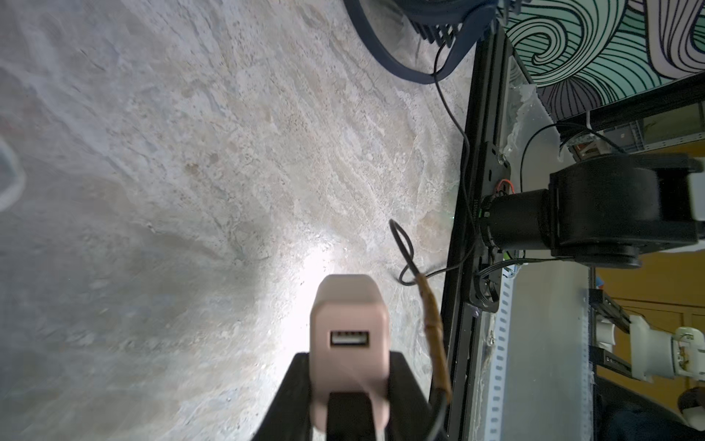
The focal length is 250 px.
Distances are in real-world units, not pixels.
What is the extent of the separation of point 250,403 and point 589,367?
27.78 inches

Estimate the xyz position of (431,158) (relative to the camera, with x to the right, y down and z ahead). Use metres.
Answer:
(0.090, -0.065, 0.269)

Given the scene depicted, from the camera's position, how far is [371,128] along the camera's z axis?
22.3cm

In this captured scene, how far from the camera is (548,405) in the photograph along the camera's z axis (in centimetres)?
38.6

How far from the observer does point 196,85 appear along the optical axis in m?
0.149

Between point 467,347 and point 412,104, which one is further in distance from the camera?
point 467,347

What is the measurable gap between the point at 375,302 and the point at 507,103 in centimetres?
41.9

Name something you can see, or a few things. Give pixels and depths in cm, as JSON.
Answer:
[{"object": "pink adapter", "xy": [349, 305], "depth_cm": 7.4}]

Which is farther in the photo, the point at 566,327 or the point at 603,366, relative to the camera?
the point at 603,366

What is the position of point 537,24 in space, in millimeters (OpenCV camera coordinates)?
(285, -281, 373)

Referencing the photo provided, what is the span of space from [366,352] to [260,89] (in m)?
0.169

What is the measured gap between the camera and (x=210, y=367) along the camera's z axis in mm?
143

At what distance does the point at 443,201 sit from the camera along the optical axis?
0.902ft

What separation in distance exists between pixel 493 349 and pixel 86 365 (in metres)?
0.364

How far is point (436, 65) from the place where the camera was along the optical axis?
25.2 cm

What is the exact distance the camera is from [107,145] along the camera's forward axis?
0.410ft

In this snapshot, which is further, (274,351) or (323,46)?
(323,46)

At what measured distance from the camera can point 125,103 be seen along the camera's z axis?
13.0 centimetres
